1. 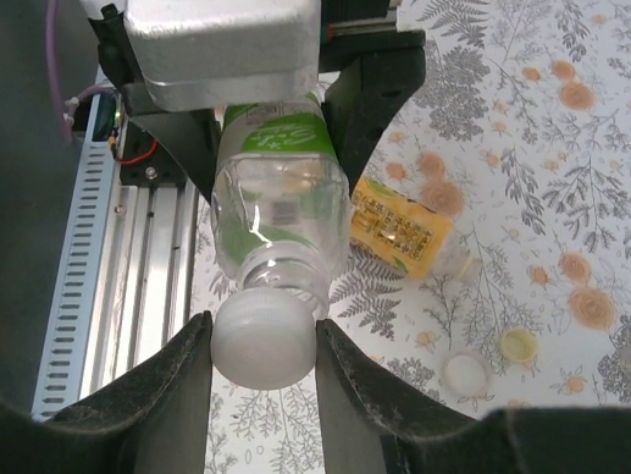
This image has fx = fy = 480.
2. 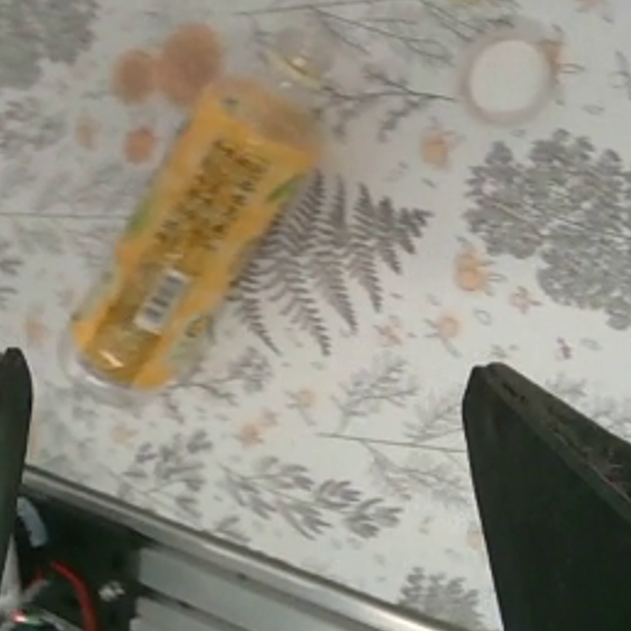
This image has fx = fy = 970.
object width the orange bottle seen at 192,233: 0.057 m.
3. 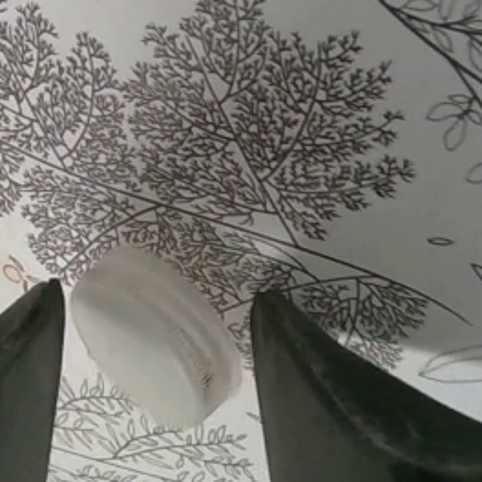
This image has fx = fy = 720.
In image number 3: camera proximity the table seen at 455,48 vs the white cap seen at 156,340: The table.
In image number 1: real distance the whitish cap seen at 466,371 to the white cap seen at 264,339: 0.348 m.
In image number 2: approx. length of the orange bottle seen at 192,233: 0.200 m.
